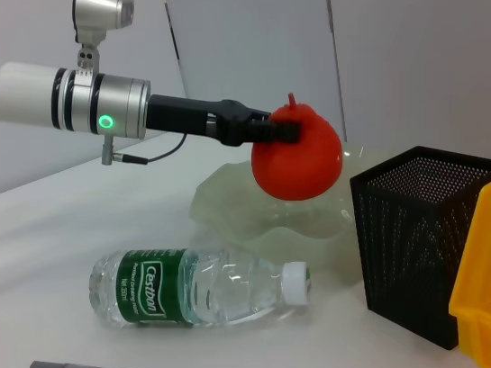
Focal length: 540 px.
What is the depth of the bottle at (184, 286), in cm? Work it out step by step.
Real size: about 17.9 cm
Opposite edges: (89, 287), (309, 286)
Size in the image = sqrt((309 - 89)^2 + (287 - 286)^2) = 220 px
Distance from the camera = focal length * real size / size in the image = 540 * 17.9 / 220 = 43.9 cm
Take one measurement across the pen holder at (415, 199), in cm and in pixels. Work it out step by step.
Real size: about 12.9 cm
Opposite edges: (392, 320), (427, 148)
Size in the image = sqrt((427 - 392)^2 + (320 - 148)^2) = 176 px
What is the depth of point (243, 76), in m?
0.854
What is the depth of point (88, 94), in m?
0.458
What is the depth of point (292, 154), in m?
0.465
